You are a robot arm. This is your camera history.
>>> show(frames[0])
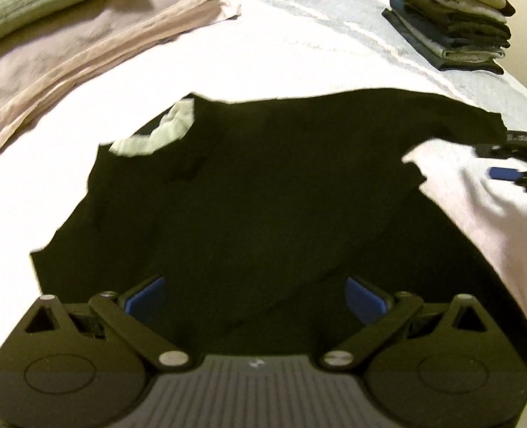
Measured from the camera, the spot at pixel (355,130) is 12.5 inches away.
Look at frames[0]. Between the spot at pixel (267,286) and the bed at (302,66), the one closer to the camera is the spot at pixel (267,286).
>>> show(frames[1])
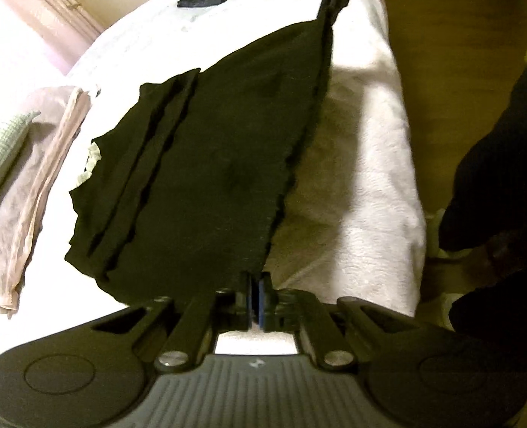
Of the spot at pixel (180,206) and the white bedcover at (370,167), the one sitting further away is the spot at pixel (180,206).
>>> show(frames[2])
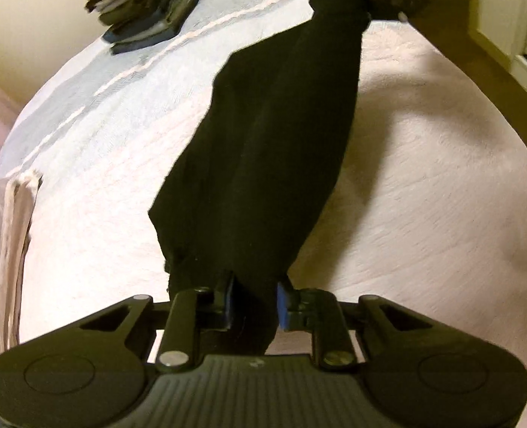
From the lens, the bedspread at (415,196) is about 8.6 inches away.
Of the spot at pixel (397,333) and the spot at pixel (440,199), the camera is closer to the spot at pixel (397,333).
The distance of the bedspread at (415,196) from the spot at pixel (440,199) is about 0.9 inches.
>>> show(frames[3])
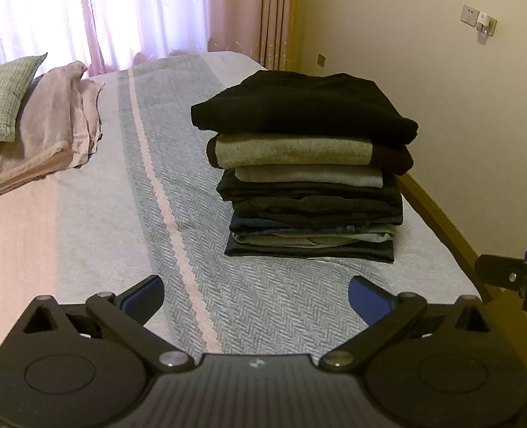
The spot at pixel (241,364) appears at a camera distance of 2.4 inches.
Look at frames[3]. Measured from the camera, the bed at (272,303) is 17.6 inches away.
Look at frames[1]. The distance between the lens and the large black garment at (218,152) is 14.9 inches.
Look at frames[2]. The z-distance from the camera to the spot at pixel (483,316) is 6.3 inches.
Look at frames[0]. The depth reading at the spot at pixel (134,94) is 14.0 inches.
